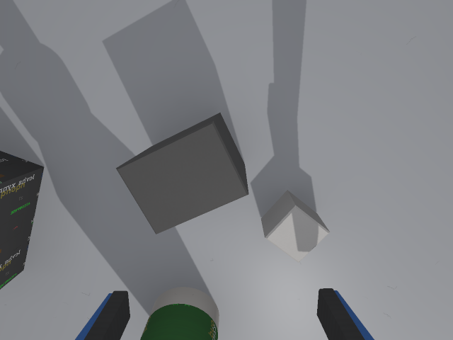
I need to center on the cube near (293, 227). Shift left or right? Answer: right
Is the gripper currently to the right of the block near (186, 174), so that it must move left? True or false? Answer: true
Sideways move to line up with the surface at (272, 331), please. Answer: right: 3.5 cm
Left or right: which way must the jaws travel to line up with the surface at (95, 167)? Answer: left
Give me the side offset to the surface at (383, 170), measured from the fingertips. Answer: right: 9.3 cm
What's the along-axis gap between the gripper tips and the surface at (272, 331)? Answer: 5.0 cm
